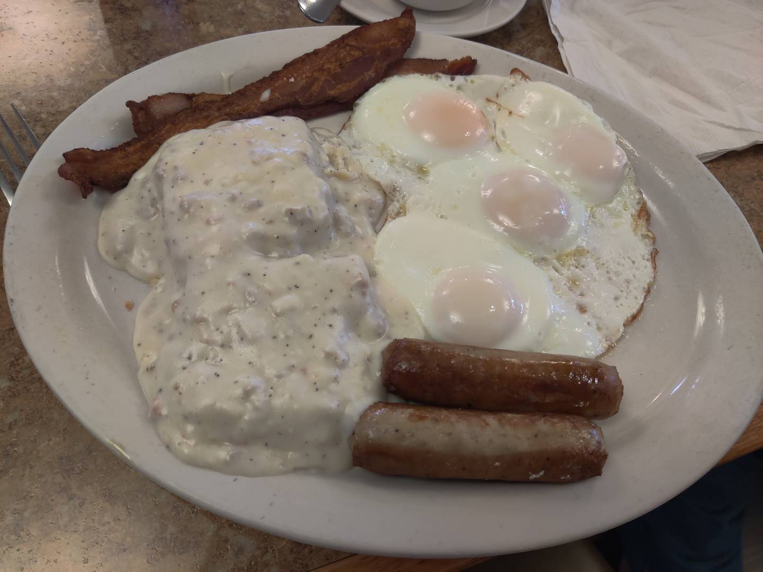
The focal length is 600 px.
> depth check: the crispy bacon @ (259, 100) beyond the egg yolk @ (473, 307)?
Yep.
> depth check: the point at (305, 75) beyond the white sausage gravy?
Yep.
> depth check: the browned sausage @ (476, 444) beyond the fried egg @ (507, 205)?
Nope.
> depth check: the point at (123, 228) beyond the point at (667, 83)?
Nope.
> How far off is the point at (0, 70) from whoever took this picture? (in millimetres) Tell me briefly.
That's 306 millimetres.
> Quick check: how far is the egg yolk @ (473, 307) from the point at (0, 70)? (in millimetres) Tell me briefly.
It comes to 270 millimetres.
